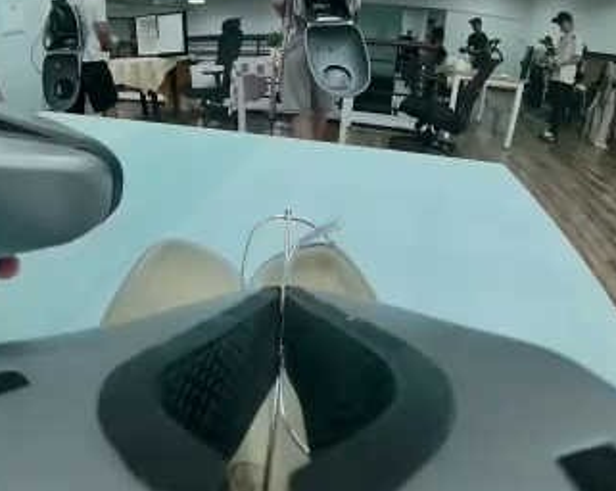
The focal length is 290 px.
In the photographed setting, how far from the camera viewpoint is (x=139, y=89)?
7.852 ft

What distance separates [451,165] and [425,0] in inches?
205.68

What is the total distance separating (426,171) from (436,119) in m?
2.062

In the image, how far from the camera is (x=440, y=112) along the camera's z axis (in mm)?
2059

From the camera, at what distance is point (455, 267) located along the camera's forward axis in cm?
28.0

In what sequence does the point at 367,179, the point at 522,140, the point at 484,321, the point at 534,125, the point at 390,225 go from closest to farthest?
the point at 484,321, the point at 390,225, the point at 367,179, the point at 522,140, the point at 534,125

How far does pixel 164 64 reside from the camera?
216.4 cm

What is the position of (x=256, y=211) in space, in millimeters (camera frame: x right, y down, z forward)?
(-60, -37, 335)

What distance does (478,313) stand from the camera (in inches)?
9.43

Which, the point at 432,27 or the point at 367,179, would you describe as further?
the point at 432,27

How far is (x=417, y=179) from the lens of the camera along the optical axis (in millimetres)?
410

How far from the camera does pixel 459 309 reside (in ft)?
0.799

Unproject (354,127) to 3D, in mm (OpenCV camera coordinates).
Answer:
(528, -1264, 2972)

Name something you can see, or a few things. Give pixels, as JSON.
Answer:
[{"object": "thin wire glasses", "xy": [281, 238]}]

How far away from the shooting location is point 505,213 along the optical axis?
13.68 inches

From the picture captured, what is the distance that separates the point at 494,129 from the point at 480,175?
12.255 feet

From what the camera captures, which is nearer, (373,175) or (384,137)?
(373,175)

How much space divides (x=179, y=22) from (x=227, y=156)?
2549 millimetres
